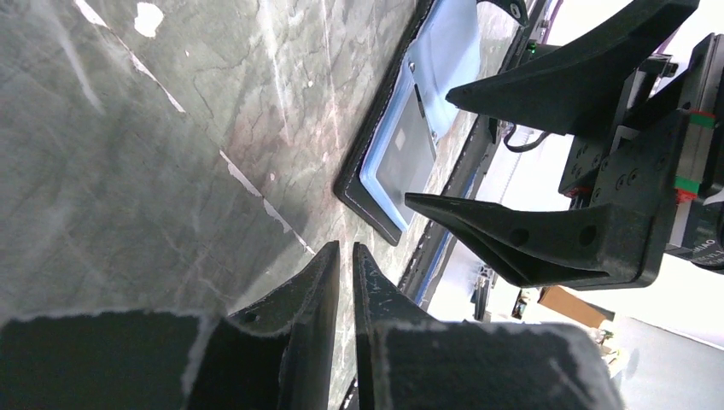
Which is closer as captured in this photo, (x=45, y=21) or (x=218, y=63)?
(x=45, y=21)

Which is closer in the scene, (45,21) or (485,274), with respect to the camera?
(45,21)

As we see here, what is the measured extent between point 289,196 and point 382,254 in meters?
0.123

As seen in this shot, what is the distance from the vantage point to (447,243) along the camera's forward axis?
392 mm

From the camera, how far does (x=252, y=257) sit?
0.440 feet

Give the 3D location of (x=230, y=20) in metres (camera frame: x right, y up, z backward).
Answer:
(-0.035, 0.050, -0.098)

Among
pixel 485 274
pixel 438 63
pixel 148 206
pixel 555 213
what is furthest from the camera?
pixel 485 274

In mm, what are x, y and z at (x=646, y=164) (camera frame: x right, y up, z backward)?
(101, 15, -128)

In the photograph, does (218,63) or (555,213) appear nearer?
(218,63)

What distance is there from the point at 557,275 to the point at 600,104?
0.301 ft

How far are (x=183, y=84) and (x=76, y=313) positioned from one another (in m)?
0.060

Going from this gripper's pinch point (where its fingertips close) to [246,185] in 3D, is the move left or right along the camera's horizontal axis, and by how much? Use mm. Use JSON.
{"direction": "left", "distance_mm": 32}

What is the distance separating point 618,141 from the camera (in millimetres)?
163

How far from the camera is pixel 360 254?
4.86 inches

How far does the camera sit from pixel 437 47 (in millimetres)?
203

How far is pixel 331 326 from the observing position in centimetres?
11.7

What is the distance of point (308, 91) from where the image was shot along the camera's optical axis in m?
0.134

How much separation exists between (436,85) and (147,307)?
7.34 inches

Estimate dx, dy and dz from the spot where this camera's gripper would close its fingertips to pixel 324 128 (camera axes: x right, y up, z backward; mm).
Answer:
(-9, 49, 0)

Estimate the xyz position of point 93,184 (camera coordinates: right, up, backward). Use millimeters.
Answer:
(-59, 5, -80)

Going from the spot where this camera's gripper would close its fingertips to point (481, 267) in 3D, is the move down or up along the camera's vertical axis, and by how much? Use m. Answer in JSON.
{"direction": "down", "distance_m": 0.118}

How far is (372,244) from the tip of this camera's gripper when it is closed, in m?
0.082

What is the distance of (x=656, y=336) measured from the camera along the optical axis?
2155 millimetres

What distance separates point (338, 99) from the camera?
152mm

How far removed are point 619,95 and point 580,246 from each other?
0.309 feet

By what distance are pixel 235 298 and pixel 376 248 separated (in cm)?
12.1

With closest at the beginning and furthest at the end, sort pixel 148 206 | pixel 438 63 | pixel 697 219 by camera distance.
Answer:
pixel 148 206 → pixel 697 219 → pixel 438 63
